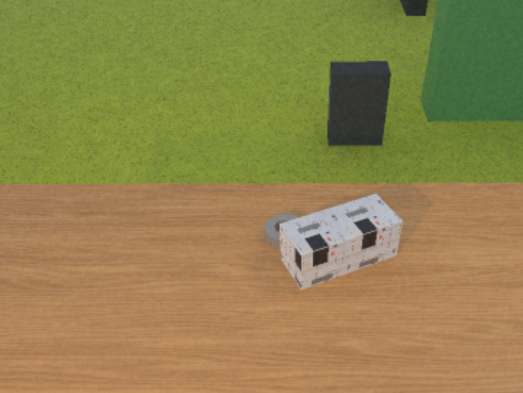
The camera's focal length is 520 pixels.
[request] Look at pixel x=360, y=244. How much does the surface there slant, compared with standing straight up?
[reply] 1 deg
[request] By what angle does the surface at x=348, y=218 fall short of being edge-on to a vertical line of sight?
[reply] 90 deg
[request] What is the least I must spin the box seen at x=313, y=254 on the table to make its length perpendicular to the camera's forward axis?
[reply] 23 deg
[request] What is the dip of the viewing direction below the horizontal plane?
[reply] 38 deg
